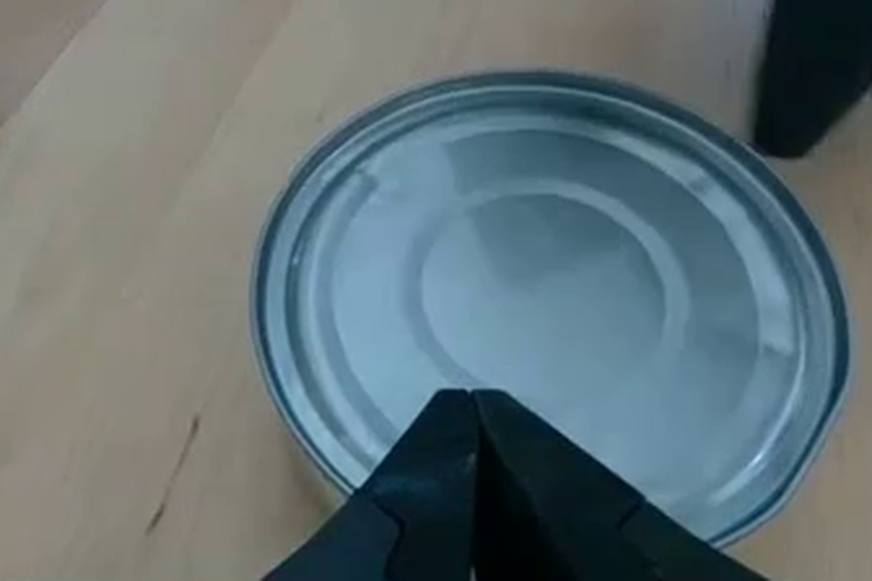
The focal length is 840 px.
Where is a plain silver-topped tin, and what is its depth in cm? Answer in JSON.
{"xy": [535, 242], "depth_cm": 12.8}
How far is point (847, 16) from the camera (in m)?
0.16
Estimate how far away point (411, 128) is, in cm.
13.3
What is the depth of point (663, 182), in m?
0.13
